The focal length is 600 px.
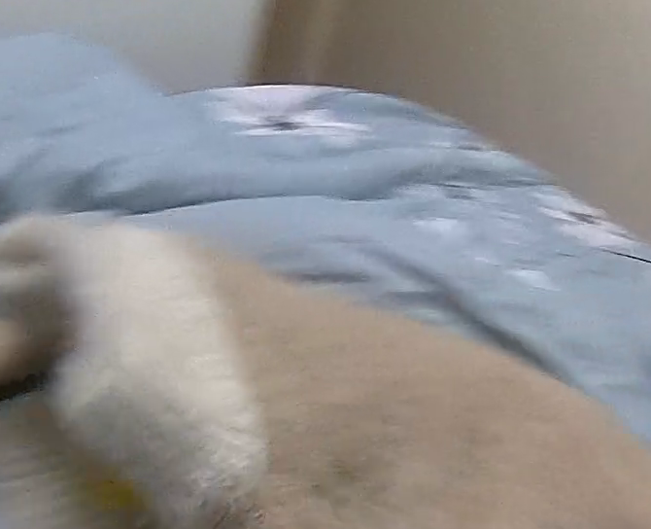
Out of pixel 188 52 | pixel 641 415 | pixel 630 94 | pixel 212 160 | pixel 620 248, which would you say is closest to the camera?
pixel 641 415

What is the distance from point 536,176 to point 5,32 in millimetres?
1132

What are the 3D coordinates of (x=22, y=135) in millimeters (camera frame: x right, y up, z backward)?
(-266, 132, -481)

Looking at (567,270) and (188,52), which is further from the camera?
(188,52)

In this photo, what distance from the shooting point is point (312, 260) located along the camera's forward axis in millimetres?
397

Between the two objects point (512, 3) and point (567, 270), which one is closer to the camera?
point (567, 270)

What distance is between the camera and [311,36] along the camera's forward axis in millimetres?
3022

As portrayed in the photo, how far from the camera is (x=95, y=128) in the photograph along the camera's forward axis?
54.0cm

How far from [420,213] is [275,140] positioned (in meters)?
0.220

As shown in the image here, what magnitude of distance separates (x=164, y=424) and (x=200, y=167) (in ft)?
1.593

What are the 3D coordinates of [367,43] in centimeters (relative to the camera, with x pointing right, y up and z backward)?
(17.8, 108.2, -273.9)

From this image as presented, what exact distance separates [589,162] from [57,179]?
1867 mm

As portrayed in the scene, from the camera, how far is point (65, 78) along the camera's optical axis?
0.576m

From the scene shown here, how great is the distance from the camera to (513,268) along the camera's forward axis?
0.656 m

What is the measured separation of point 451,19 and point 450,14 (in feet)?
0.089

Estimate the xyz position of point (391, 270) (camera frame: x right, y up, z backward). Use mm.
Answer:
(44, -4, -405)

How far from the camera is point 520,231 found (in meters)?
0.767

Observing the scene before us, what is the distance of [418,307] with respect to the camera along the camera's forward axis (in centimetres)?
39.1

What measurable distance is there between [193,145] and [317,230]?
0.846ft

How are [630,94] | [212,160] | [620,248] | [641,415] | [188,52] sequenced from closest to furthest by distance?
[641,415], [212,160], [620,248], [188,52], [630,94]

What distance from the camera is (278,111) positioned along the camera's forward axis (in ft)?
3.070

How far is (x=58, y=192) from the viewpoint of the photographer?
0.476 meters

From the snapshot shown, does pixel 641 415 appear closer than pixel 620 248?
Yes
